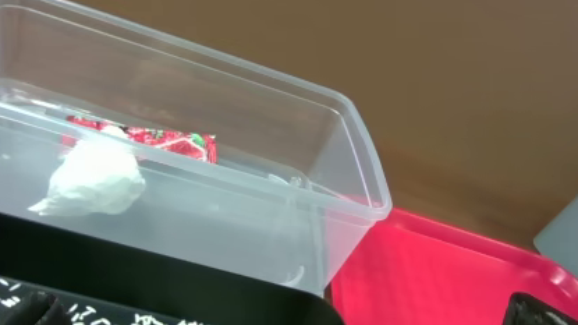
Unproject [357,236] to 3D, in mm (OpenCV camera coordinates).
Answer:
(43, 46, 286)

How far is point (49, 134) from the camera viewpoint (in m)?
0.24

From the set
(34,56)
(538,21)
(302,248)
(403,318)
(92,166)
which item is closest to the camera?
(92,166)

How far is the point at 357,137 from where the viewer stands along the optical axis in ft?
1.19

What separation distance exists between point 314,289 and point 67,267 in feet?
0.52

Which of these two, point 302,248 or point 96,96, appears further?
point 96,96

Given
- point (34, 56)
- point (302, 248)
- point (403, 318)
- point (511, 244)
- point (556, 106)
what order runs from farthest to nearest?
1. point (556, 106)
2. point (511, 244)
3. point (34, 56)
4. point (403, 318)
5. point (302, 248)

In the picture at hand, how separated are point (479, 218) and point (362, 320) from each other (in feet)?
0.95

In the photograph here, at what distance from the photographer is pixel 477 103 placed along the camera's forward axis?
2.073ft

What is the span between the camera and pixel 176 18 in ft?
1.84

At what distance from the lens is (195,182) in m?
0.26

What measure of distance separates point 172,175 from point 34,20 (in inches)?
8.92

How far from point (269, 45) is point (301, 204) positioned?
14.27 inches

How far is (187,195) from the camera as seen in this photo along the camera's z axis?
0.26m

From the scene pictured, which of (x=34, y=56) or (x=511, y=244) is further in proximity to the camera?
(x=511, y=244)

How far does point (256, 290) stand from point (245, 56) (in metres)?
0.38

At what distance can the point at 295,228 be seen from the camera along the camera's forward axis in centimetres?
28.0

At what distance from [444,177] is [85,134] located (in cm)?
50.8

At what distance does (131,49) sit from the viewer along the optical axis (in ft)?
1.28

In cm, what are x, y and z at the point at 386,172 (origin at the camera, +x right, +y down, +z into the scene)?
(12.3, 1.2, 57.4)

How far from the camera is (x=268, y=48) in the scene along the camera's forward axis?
1.915 ft

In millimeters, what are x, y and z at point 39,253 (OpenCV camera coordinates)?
(-143, 52, 257)

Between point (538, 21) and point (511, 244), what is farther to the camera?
point (538, 21)
